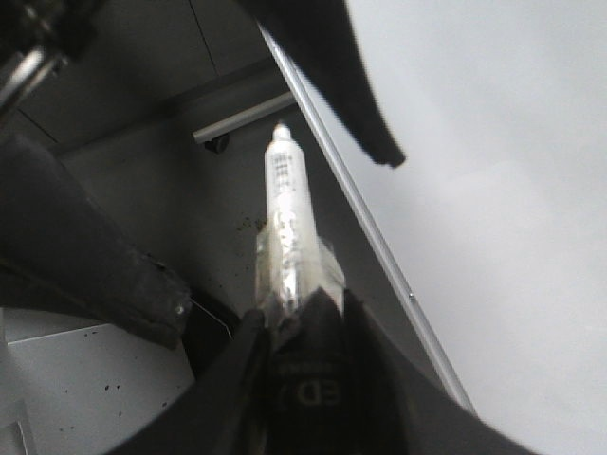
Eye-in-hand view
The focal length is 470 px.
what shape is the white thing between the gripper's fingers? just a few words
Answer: long and thin with a narrow tip
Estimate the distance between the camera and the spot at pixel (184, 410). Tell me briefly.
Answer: 71mm from the camera.
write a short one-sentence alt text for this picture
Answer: a slim white pen-like object between dark gripper fingers, beside the edge of a pale surface.
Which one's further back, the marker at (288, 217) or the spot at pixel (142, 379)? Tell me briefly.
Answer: The spot at pixel (142, 379).
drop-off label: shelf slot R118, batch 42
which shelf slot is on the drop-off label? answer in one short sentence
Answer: the shelf slot is R118.
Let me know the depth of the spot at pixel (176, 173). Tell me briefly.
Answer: Around 1189mm.
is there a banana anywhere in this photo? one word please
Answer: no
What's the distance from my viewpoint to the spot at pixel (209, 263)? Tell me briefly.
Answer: Somewhere near 1106mm.
